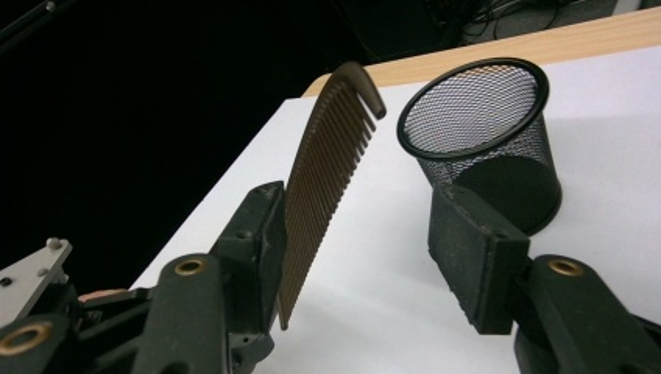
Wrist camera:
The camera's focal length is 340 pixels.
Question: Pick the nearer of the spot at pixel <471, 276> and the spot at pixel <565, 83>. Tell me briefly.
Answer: I'd say the spot at pixel <471, 276>.

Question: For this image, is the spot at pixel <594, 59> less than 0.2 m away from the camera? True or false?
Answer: false

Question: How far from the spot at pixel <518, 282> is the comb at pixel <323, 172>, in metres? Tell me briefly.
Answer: I get 0.075 m.

